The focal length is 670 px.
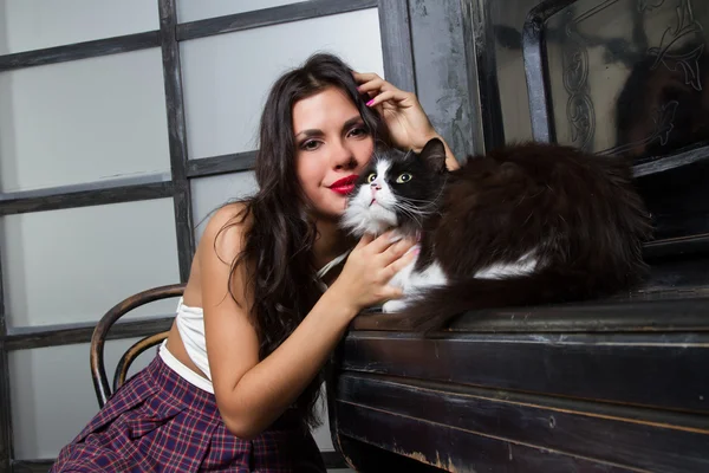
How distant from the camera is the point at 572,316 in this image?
579mm

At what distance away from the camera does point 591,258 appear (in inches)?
33.8

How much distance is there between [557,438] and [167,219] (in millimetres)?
1989

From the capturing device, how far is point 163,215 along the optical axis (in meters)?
2.38

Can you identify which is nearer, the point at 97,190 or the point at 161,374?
the point at 161,374

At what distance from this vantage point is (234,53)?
233 cm

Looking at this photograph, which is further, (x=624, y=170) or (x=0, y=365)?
(x=0, y=365)

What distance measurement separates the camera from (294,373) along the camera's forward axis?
1.12 m

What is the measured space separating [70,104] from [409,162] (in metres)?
1.77

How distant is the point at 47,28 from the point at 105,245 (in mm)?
851

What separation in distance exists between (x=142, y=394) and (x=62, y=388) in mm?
1184

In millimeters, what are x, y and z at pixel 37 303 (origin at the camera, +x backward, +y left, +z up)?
(-2492, 1182, -249)

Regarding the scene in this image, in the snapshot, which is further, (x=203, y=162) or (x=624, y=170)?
(x=203, y=162)

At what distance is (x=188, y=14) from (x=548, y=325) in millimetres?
2104

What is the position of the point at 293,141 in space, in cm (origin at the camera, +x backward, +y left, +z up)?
(-141, 13, 20)

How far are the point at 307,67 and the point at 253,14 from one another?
888 millimetres

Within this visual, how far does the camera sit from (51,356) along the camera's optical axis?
8.07 ft

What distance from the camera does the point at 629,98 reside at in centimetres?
121

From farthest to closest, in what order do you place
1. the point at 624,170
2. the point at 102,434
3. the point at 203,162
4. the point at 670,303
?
the point at 203,162 → the point at 102,434 → the point at 624,170 → the point at 670,303

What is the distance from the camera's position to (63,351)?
245 cm

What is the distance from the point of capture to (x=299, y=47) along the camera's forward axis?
7.45 ft

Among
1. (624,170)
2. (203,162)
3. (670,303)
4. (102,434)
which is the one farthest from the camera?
(203,162)

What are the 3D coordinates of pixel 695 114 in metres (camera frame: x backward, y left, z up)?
(-1.04, -0.53, 0.19)
